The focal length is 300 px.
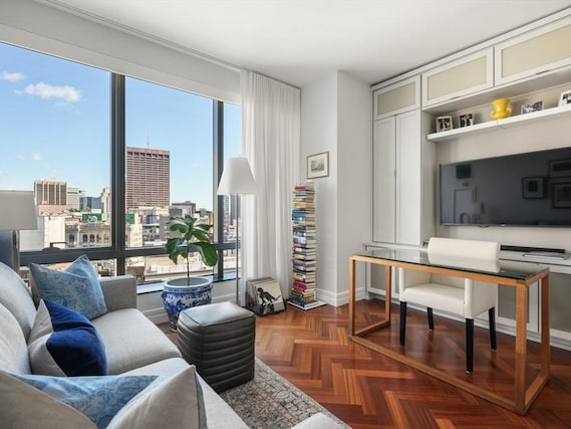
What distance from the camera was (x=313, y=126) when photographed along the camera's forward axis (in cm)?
374

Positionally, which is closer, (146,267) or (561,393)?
(561,393)

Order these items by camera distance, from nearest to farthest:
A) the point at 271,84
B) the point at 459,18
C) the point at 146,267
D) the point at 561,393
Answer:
the point at 561,393 < the point at 459,18 < the point at 146,267 < the point at 271,84

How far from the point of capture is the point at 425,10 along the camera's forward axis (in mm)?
2434

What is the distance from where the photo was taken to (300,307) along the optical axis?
11.1 feet

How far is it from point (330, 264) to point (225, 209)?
1.40 metres

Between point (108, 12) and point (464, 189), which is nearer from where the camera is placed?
point (108, 12)

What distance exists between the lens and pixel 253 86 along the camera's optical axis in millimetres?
3474

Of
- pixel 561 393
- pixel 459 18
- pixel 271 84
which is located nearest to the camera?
pixel 561 393

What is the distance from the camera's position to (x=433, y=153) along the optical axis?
343 cm

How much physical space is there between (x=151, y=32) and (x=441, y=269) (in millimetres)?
3156

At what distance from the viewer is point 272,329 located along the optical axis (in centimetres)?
284

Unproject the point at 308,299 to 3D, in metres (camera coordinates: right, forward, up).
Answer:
(0.27, 3.49, -0.99)

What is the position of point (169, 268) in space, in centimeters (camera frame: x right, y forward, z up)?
(-123, 320, -58)

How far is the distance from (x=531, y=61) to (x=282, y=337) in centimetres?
320

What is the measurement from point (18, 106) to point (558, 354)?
185 inches

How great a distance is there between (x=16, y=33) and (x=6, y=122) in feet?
2.20

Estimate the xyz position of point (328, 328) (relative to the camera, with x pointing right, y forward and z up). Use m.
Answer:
(0.41, 2.83, -1.07)

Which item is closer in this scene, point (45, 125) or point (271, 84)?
point (45, 125)

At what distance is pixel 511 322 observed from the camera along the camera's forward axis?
2.57 meters

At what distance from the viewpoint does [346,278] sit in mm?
3586

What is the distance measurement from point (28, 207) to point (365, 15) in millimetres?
2907

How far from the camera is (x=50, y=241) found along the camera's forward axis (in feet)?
8.50
